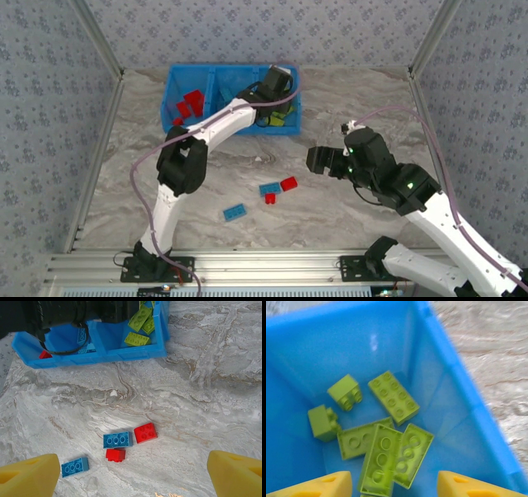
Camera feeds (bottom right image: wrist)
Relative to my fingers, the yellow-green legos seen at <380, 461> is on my left.
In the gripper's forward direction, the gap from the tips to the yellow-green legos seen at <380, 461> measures 3.0 in.
